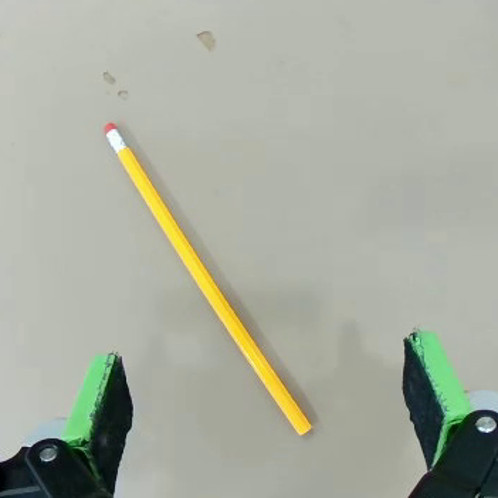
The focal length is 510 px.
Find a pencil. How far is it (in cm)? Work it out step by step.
Pixel: (207, 280)
Edges: (105, 126), (306, 433)
Apparent span = sqrt((306 - 105)^2 + (433 - 126)^2) = 367 px
Physical span ≈ 18.7 cm
Depth = focal length * physical span / apparent span = 510 * 18.7 / 367 = 26.0 cm
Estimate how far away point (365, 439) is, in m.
0.231
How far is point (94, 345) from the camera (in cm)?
25.8
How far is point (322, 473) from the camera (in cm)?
23.2
